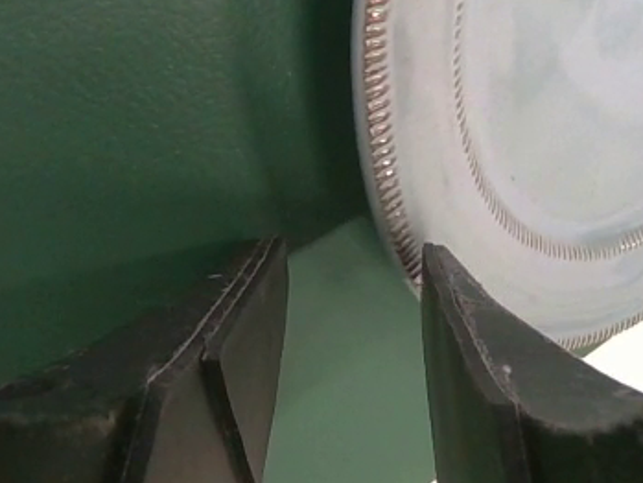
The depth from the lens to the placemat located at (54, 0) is 4.2 in.
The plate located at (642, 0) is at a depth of 6.8 in.
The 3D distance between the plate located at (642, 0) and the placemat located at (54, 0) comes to 5.5 in.
